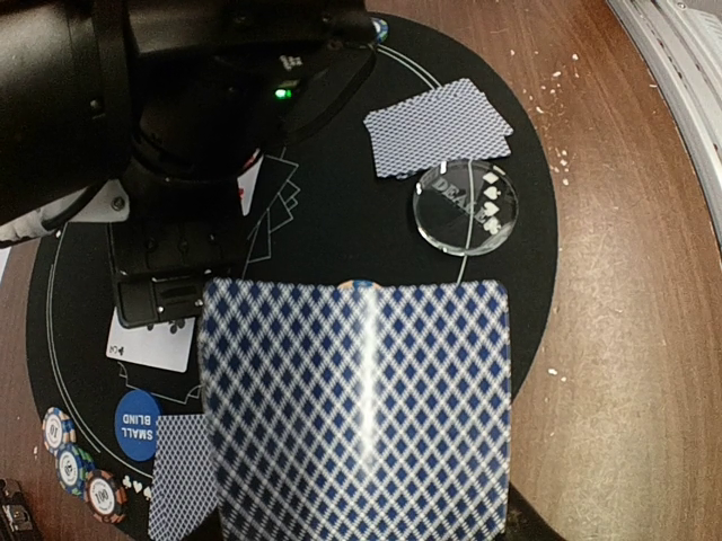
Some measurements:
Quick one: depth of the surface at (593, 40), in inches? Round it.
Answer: The surface at (593, 40) sits about 10 inches away.
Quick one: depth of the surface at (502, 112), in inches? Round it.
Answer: The surface at (502, 112) sits about 9 inches away.
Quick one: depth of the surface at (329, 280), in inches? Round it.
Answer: The surface at (329, 280) sits about 8 inches away.
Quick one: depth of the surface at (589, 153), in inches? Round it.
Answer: The surface at (589, 153) sits about 8 inches away.
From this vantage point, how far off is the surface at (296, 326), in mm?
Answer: The camera is 61 millimeters from the surface at (296, 326).
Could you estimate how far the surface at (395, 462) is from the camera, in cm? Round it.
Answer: Its depth is about 6 centimeters.
